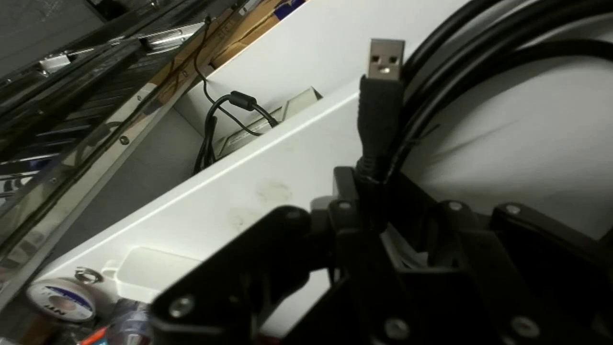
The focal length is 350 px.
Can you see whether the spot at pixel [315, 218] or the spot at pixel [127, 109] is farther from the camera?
spot at pixel [127, 109]
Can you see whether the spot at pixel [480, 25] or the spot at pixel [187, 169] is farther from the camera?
spot at pixel [187, 169]
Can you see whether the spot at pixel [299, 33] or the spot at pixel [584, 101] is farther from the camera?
spot at pixel [299, 33]
